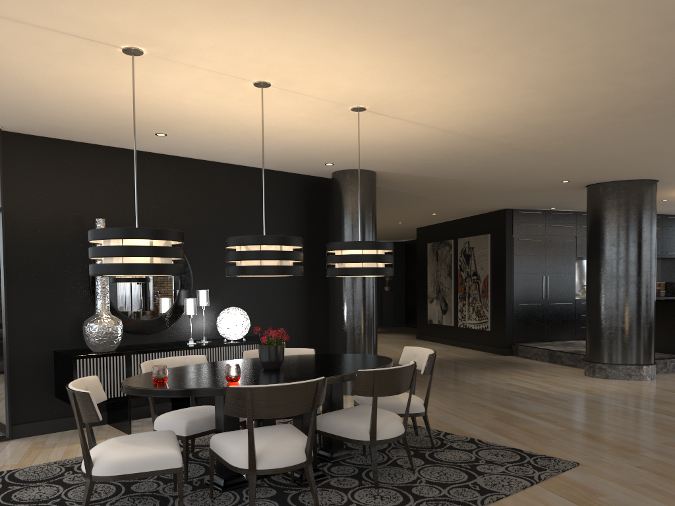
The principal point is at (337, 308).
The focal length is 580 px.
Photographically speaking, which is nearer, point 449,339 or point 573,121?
point 573,121

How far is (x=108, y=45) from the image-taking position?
131 inches

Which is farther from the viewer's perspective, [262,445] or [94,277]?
[94,277]

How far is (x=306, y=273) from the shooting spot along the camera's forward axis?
24.0ft

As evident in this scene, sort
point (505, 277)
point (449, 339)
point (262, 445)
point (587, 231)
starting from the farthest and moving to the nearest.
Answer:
point (449, 339) > point (505, 277) > point (587, 231) > point (262, 445)

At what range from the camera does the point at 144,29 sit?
313 centimetres

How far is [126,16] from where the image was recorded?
2.98 m

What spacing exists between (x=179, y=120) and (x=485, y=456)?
145 inches

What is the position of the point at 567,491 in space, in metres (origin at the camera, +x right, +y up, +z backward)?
(1.49, -1.18, -3.76)

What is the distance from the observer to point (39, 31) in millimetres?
3153

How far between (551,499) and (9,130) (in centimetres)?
524

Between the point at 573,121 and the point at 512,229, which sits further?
the point at 512,229

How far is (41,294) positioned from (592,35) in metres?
4.85

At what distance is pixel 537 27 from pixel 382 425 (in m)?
2.56

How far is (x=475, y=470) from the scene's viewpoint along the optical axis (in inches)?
163

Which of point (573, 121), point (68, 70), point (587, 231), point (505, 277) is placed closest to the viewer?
point (68, 70)

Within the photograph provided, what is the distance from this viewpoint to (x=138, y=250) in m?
3.21

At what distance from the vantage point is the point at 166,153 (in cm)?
607

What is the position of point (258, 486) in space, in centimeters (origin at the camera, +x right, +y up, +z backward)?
(-52, -118, -387)

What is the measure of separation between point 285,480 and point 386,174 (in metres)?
4.50

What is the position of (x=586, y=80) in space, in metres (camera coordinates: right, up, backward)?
(1.71, 1.57, -3.99)

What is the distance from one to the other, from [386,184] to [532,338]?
15.8 ft

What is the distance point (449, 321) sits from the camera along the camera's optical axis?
12.7 meters
